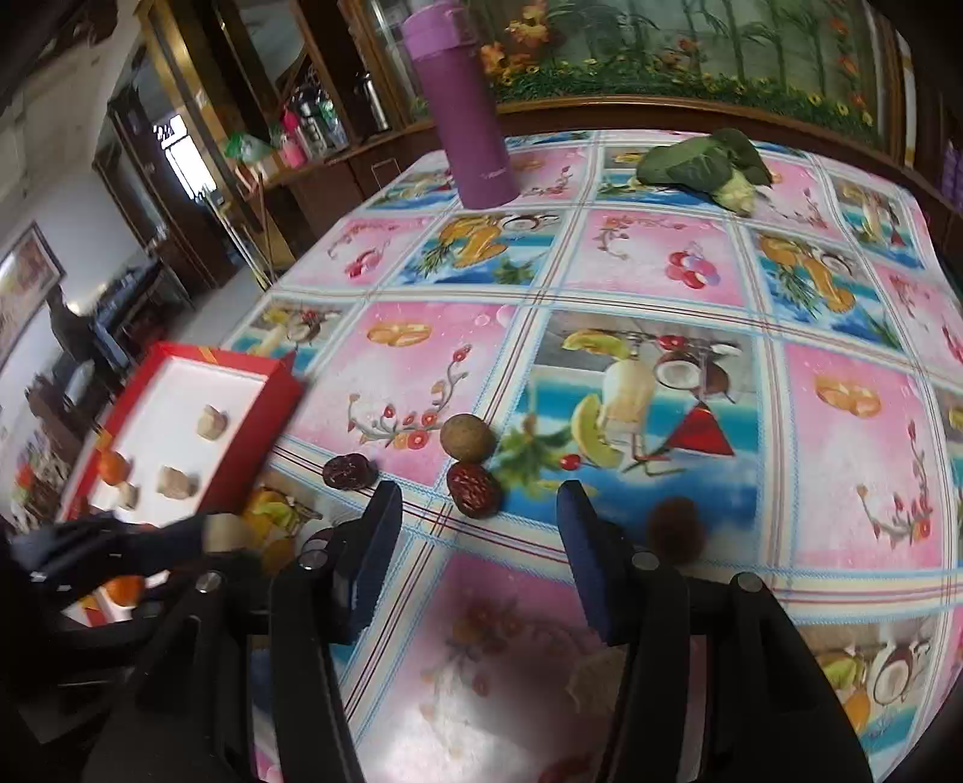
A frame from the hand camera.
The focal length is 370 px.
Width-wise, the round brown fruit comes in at 2.5 centimetres.
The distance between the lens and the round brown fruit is 16.1 centimetres.
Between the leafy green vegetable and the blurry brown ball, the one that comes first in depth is the blurry brown ball.
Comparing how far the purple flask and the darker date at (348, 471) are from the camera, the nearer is the darker date.
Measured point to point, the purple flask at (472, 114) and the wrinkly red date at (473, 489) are 32.1 centimetres apart.
